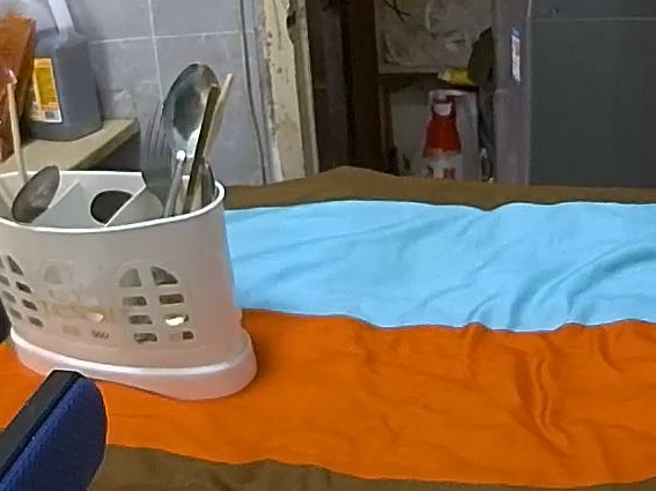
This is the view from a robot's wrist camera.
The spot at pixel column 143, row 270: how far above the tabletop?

9.3 centimetres

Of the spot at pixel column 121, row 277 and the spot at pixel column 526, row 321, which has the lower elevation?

the spot at pixel column 526, row 321

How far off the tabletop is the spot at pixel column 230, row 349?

2.7 centimetres

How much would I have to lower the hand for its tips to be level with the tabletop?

19.0 centimetres

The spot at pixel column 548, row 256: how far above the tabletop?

2.1 centimetres

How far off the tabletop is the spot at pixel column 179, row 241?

11.0 centimetres

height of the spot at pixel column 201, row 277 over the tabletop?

8.3 centimetres

